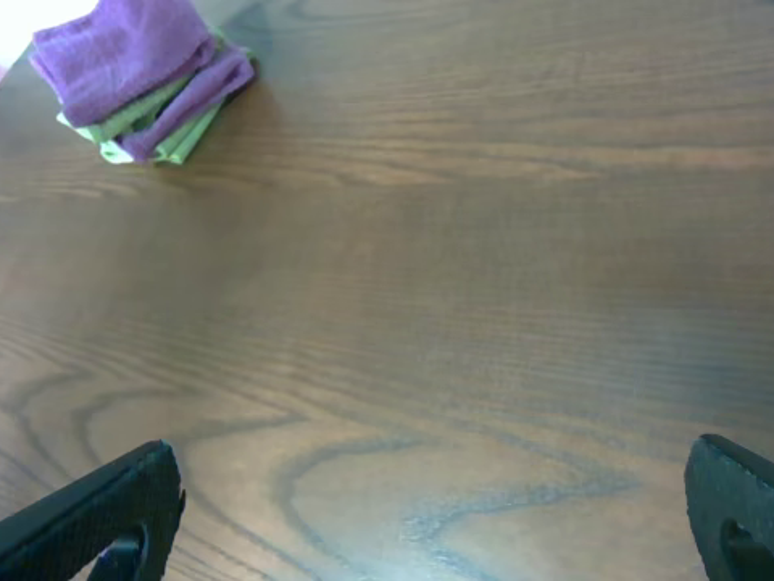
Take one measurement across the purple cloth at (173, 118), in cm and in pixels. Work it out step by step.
Physical size ≈ 14.6 cm
Edge pixels: (132, 155), (246, 55)
Apparent size = sqrt((246 - 132)^2 + (155 - 55)^2) = 152 px
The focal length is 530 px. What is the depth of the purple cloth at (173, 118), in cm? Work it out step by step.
Depth = focal length * physical size / apparent size = 530 * 14.6 / 152 = 50.9 cm
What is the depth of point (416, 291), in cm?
34.2
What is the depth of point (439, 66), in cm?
43.4
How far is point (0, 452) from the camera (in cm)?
42.8
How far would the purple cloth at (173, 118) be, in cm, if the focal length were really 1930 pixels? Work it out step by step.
Depth = focal length * physical size / apparent size = 1930 * 14.6 / 152 = 185.4 cm
